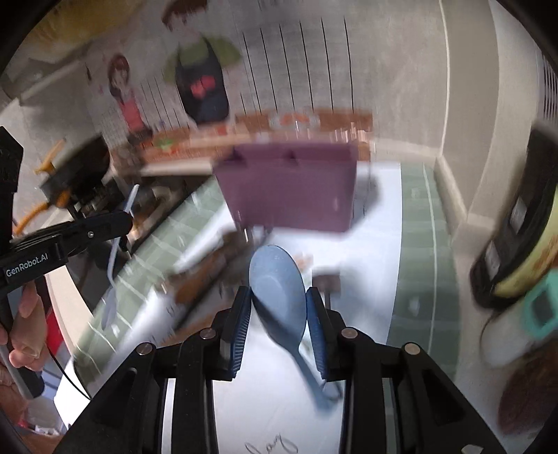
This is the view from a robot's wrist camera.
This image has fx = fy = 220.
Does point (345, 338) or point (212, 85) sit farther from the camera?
point (212, 85)
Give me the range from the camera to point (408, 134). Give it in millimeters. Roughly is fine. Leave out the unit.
323
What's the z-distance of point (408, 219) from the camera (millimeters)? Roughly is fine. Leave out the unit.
272
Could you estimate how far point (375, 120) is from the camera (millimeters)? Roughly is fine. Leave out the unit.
336
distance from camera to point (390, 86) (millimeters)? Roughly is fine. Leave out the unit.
272
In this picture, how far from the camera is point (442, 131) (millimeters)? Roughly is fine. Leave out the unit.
280
